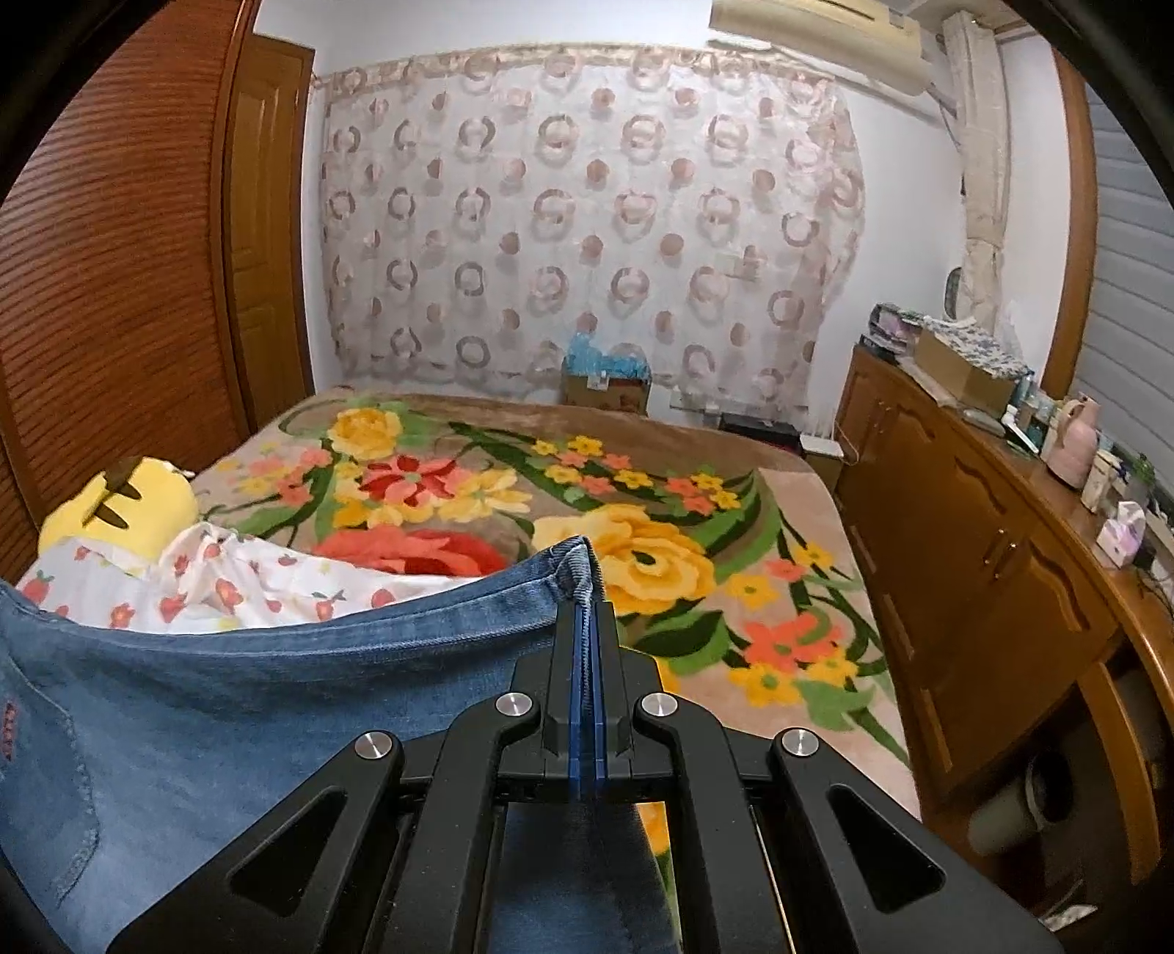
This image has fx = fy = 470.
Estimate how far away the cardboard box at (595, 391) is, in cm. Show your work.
Physical size ≈ 29.9 cm
Edges: (562, 387), (648, 398)
Size in the image = √((648 - 562)² + (398 - 387)²) = 87 px
Distance = focal length · physical size / size in the image = 470 · 29.9 / 87 = 161.5 cm
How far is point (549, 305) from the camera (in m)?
1.63
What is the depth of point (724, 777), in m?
0.06
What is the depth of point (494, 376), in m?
1.81
